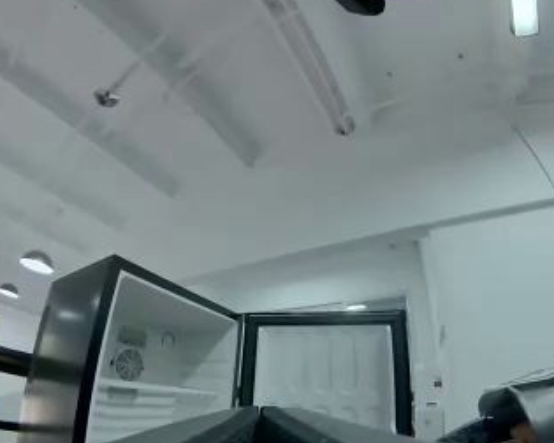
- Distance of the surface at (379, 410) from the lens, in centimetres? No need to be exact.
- 59cm
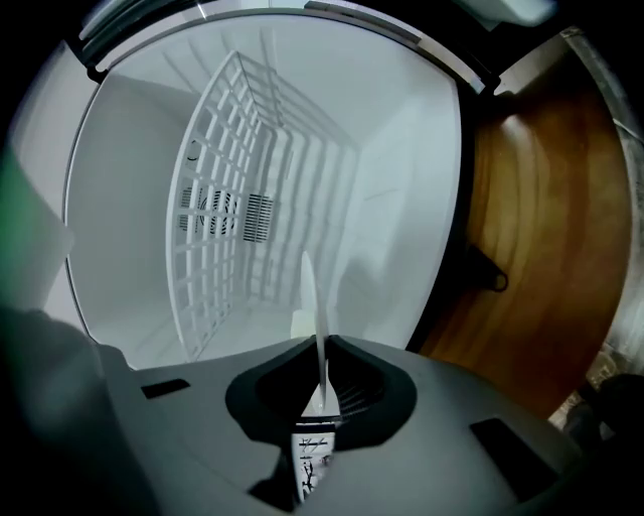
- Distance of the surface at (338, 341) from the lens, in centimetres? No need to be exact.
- 9cm
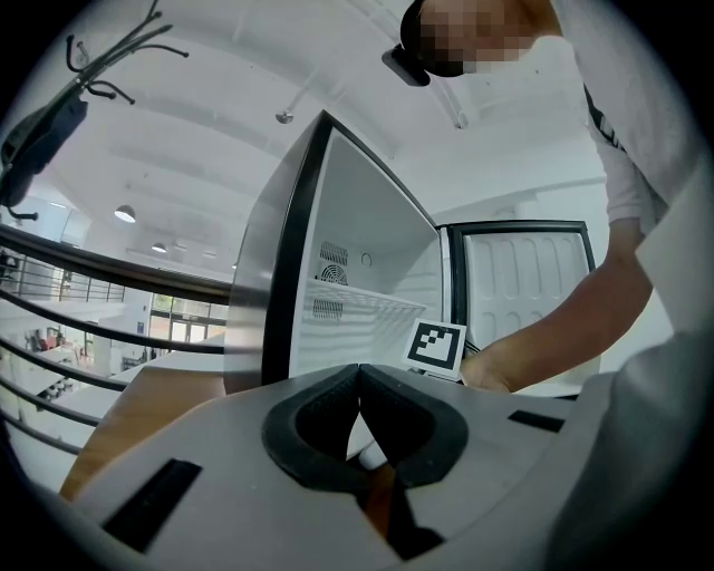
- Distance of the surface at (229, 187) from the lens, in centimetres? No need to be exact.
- 250cm
